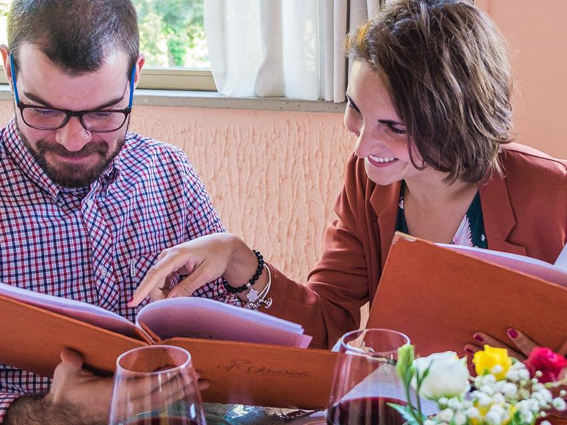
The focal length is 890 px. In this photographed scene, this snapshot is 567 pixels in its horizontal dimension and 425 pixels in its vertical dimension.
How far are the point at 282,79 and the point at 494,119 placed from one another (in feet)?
3.59

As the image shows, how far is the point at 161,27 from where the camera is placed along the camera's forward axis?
2772mm

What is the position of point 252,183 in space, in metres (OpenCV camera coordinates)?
(-0.09, -0.08, 2.55)

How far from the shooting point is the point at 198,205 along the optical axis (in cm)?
170

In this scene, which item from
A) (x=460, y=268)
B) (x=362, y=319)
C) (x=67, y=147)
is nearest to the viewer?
(x=460, y=268)

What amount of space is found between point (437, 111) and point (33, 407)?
72 centimetres

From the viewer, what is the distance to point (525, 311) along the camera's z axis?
1.02 meters

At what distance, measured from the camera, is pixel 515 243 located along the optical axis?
57.4 inches

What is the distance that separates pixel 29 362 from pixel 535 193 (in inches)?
32.8

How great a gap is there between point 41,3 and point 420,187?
69 centimetres

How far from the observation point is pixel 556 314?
1.00 meters

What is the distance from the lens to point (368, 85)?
1.42 meters

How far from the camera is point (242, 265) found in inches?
58.5

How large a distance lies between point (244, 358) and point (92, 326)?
0.54ft

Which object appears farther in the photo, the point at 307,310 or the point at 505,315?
the point at 307,310

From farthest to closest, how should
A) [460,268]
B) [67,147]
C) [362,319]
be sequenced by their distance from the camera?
[362,319]
[67,147]
[460,268]

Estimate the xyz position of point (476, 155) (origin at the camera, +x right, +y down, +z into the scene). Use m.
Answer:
(0.31, -0.09, 1.42)

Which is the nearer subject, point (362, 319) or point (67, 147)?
point (67, 147)

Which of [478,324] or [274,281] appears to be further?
[274,281]

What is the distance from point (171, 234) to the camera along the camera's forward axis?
5.39ft

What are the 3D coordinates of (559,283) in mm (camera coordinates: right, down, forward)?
(320, 83, 1014)

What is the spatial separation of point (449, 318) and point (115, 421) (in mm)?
448

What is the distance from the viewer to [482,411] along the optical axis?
670 mm
